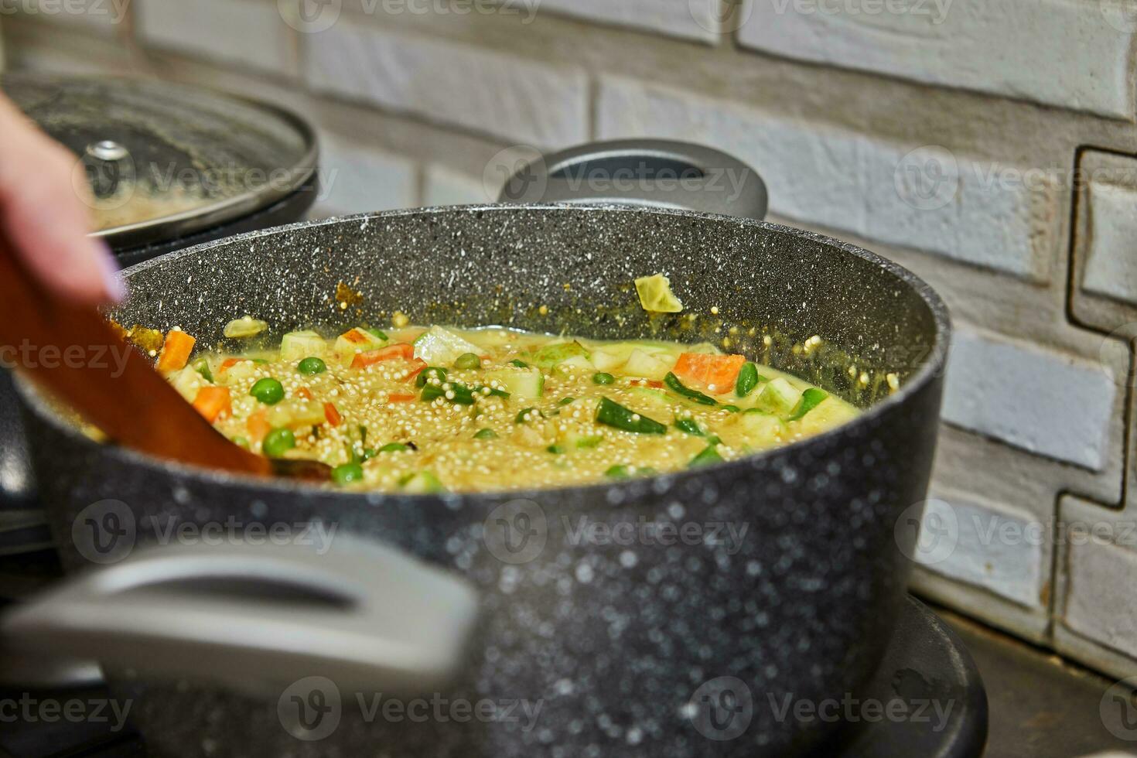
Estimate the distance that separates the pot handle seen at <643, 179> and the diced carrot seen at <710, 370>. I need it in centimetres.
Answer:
8.5 cm
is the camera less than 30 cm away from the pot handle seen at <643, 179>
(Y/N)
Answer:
N
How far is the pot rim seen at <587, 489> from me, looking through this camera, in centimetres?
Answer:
41.8 cm
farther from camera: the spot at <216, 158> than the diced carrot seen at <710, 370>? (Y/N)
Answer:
Y
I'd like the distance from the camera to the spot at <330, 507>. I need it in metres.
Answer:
0.419 m
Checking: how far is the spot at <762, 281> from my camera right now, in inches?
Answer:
23.0 in
